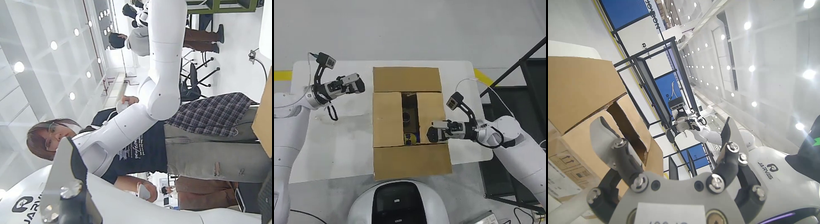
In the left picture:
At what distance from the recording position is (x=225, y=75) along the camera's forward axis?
282.6cm

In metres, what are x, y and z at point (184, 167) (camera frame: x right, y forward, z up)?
(0.221, 0.907, -0.263)

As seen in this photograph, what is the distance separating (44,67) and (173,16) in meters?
5.605

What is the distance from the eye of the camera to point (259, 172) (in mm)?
777

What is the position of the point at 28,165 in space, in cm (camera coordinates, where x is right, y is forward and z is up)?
(-240.2, 487.3, -120.9)

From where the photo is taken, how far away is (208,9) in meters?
1.659

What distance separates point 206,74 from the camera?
12.097 feet

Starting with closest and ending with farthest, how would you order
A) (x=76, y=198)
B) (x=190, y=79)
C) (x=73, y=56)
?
(x=76, y=198)
(x=190, y=79)
(x=73, y=56)

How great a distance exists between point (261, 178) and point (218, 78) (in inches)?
105.51

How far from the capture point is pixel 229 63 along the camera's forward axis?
263.5 centimetres

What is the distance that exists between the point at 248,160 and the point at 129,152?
572 millimetres

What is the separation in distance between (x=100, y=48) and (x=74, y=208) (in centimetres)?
722.5

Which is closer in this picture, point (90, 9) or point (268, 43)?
point (268, 43)

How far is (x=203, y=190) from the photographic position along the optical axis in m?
1.345

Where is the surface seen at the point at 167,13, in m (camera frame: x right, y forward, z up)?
(0.062, 0.417, 0.204)

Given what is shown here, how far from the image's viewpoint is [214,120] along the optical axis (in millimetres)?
902

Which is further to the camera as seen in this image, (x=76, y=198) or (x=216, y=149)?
(x=216, y=149)

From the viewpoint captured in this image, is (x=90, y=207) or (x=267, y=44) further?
(x=267, y=44)

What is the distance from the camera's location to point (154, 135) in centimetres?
97.3

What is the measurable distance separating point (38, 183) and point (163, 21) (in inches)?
16.09

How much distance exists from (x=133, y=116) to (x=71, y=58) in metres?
6.121

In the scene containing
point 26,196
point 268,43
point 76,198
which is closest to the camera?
point 76,198

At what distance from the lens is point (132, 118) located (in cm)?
57.3
